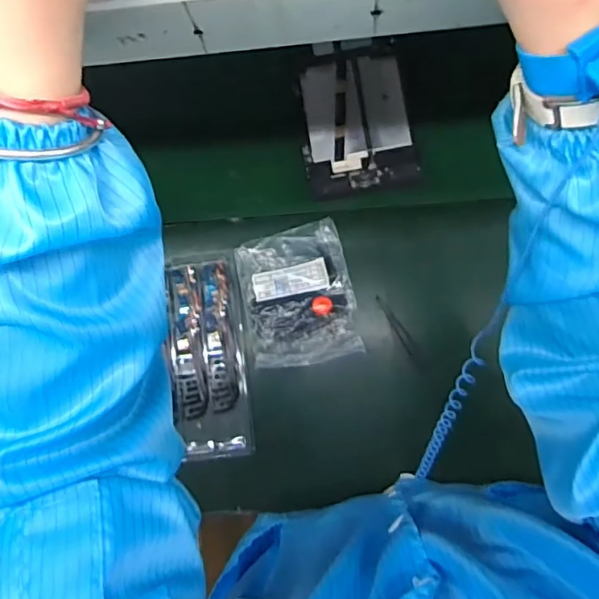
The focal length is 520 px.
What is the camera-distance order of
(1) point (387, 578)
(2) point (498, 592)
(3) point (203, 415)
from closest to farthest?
(2) point (498, 592) → (1) point (387, 578) → (3) point (203, 415)

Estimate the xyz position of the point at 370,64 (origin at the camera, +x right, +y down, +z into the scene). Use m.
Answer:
(0.097, -0.321, 0.709)

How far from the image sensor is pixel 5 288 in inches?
8.71

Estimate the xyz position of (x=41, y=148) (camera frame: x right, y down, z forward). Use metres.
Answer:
(-0.097, -0.057, 0.197)

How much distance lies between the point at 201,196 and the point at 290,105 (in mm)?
179

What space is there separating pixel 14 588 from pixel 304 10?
31.3cm

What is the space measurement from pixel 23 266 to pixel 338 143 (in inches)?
21.43

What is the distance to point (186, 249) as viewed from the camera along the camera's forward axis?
0.735 m

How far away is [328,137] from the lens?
0.706m

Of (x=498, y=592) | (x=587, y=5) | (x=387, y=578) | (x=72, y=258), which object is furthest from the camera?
(x=387, y=578)

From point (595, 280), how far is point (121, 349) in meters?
0.238

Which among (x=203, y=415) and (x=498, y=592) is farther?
(x=203, y=415)

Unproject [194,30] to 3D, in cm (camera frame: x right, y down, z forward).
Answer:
(-5.9, -15.0, 29.2)

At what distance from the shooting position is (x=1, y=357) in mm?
243

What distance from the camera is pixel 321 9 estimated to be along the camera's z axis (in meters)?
0.280

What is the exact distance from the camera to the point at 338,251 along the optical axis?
68.8 cm

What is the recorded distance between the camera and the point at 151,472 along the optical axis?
0.284 meters

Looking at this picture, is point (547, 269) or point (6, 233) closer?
point (6, 233)

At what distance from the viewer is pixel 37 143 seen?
19.5 cm

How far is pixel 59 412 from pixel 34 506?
0.150 ft

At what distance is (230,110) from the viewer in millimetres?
727

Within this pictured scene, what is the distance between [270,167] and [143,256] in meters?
0.504

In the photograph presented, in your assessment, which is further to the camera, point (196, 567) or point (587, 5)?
point (196, 567)
